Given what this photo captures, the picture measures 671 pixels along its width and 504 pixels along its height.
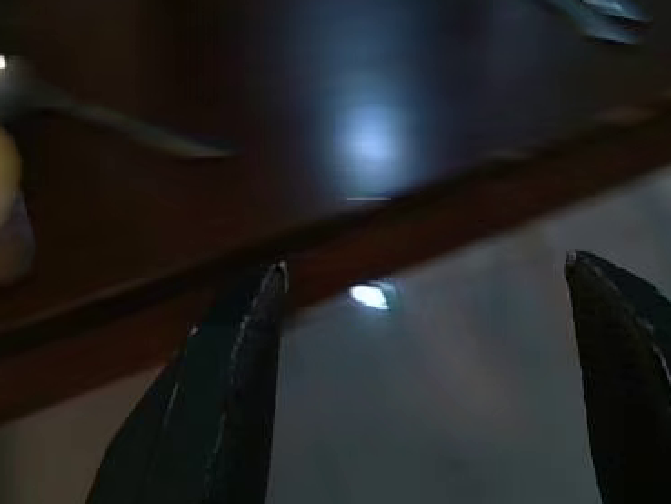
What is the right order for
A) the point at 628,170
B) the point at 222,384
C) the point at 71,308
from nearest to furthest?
the point at 222,384 → the point at 71,308 → the point at 628,170

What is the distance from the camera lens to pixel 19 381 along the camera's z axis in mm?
303

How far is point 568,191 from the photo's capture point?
0.391 meters

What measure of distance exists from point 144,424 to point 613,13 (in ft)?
1.477

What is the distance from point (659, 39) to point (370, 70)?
0.569 ft

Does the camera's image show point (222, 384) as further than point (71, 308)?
No

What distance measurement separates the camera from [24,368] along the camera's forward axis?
0.987 feet

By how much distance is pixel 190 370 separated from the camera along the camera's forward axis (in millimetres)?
84

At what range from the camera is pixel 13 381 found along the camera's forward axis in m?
0.302

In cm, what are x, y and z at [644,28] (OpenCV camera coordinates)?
(18.8, -13.6, 43.3)

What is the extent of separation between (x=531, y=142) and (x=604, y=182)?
0.225ft

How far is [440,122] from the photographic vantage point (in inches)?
14.65

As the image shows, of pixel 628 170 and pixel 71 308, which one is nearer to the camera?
pixel 71 308

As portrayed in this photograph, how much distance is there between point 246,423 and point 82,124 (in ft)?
1.119

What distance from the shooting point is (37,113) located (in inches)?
15.82

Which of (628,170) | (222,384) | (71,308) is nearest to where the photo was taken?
(222,384)

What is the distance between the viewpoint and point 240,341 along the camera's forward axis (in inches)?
3.48

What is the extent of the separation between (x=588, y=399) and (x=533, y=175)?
0.281 metres

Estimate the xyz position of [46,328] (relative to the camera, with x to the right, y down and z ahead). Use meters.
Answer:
(-0.111, 0.029, 0.295)

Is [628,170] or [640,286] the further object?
[628,170]

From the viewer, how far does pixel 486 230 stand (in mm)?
380

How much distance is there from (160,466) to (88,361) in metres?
0.256

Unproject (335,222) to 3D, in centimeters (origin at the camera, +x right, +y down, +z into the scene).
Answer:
(0.0, -1.3, 32.8)
